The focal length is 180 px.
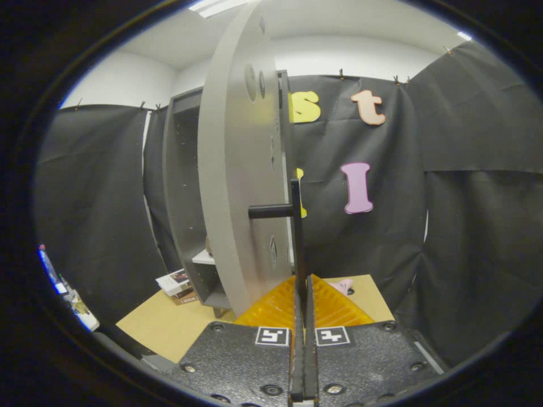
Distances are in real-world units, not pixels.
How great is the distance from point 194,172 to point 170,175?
5.54 inches

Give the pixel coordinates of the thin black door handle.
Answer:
(296, 237)

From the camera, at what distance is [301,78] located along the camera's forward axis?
87.8 centimetres

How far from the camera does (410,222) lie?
81.2 centimetres

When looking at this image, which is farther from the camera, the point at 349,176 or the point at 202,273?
the point at 349,176

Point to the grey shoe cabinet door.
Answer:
[232, 186]

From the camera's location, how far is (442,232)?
64.1 cm

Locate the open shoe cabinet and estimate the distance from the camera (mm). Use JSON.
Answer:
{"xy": [181, 192], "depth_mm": 566}

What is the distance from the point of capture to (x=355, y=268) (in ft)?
3.110

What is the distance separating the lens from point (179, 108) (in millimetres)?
496

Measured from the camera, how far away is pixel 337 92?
833 millimetres

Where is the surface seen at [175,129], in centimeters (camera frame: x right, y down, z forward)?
(-34.5, -28.6, 51.2)

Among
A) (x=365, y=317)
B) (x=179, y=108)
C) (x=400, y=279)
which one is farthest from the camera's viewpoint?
(x=400, y=279)

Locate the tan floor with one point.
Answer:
(159, 325)

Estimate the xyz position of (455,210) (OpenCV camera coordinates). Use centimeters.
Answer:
(89.4, 3.4, 54.6)

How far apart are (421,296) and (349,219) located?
81.8 cm

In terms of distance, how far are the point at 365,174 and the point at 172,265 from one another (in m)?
1.401

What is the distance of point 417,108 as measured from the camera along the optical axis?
66.5cm

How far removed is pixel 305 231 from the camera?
3.235ft

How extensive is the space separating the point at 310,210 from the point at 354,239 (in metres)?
0.316

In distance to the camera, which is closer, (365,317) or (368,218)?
(365,317)
